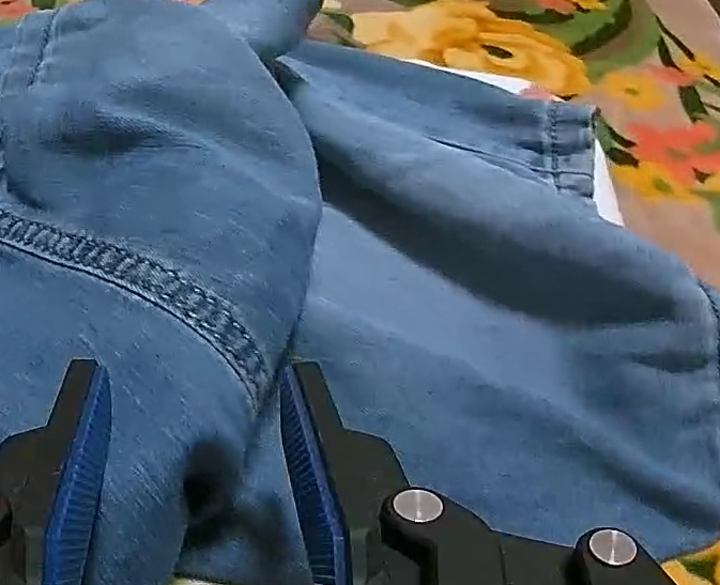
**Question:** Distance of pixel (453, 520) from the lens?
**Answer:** 3.3 in.

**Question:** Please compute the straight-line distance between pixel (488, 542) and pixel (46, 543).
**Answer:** 2.1 in.

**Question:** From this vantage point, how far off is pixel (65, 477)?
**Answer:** 3.4 in.

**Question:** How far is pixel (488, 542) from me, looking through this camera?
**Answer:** 3.2 in.

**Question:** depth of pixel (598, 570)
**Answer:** 3.0 in.

